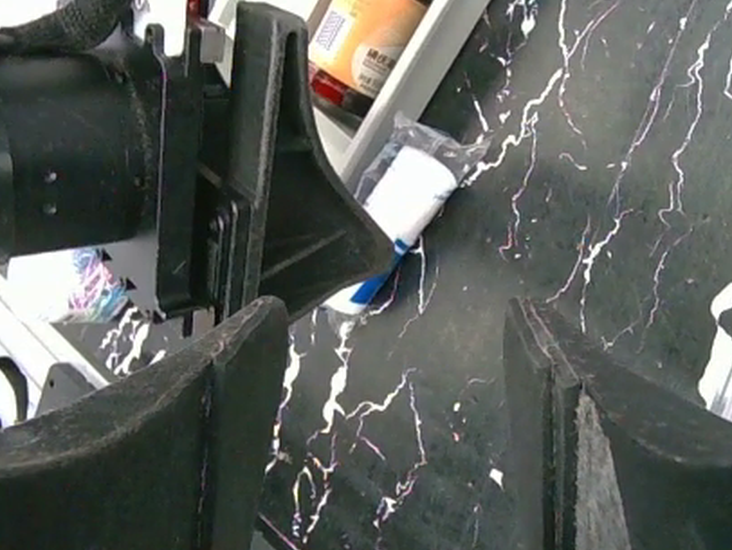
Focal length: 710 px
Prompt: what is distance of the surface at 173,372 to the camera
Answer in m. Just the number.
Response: 0.102

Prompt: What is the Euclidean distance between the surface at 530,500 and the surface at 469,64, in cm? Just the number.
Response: 24.8

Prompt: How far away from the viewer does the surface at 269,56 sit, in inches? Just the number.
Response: 7.1

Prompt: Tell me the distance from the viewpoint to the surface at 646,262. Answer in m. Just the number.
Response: 0.265

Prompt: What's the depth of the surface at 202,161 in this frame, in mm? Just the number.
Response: 207

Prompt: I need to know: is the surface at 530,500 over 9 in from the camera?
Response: no

